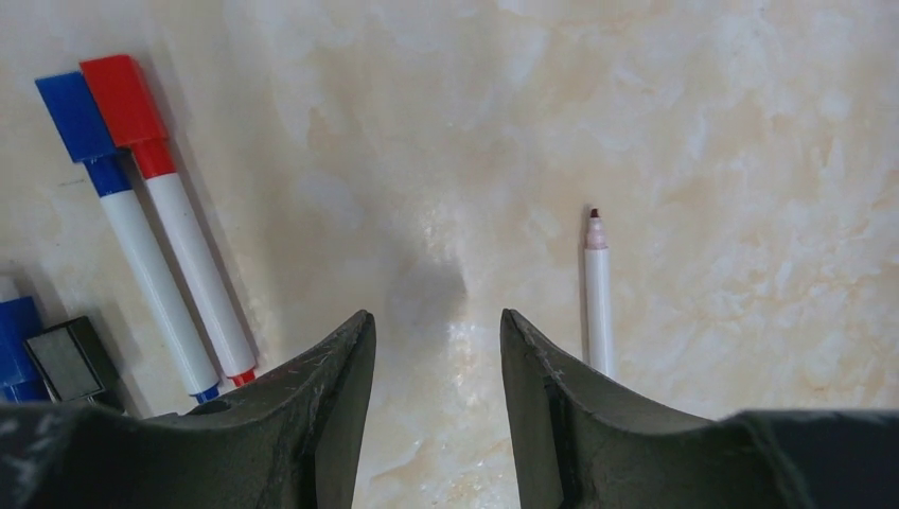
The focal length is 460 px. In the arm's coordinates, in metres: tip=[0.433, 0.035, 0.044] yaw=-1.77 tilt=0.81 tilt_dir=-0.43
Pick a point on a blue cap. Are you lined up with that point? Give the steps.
Blue cap: at (64, 89)
Going straight down, the gripper lands at: (423, 306)
Offset right in the image ≈ -0.102 m
Offset up in the image ≈ 0.068 m
Image right, in the arm's axes = (cos(yaw), sin(yaw)) = (cos(-1.77), sin(-1.77)) = (-0.198, -0.980)
Image up, in the arm's axes = (-sin(yaw), cos(yaw)) = (0.980, -0.198)
Move = offset right × image right + offset up × image up = -0.102 × (-0.198, -0.980) + 0.068 × (0.980, -0.198) = (0.087, 0.086) m
Target = tip + move = (0.433, 0.035) + (0.087, 0.086) = (0.520, 0.121) m
Distance to move = √(0.087² + 0.086²) = 0.122 m
Lined up (within 0.02 m)? 0.122 ≥ 0.02, so no
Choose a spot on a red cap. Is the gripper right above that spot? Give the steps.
Red cap: at (117, 84)
Going straight down, the gripper lands at: (423, 306)
Offset right in the image ≈ -0.090 m
Offset up in the image ≈ 0.070 m
Image right, in the arm's axes = (cos(yaw), sin(yaw)) = (cos(-1.77), sin(-1.77)) = (-0.198, -0.980)
Image up, in the arm's axes = (-sin(yaw), cos(yaw)) = (0.980, -0.198)
Move = offset right × image right + offset up × image up = -0.090 × (-0.198, -0.980) + 0.070 × (0.980, -0.198) = (0.086, 0.074) m
Target = tip + move = (0.433, 0.035) + (0.086, 0.074) = (0.519, 0.109) m
Distance to move = √(0.086² + 0.074²) = 0.113 m
Lined up (within 0.02 m)? 0.113 ≥ 0.02, so no
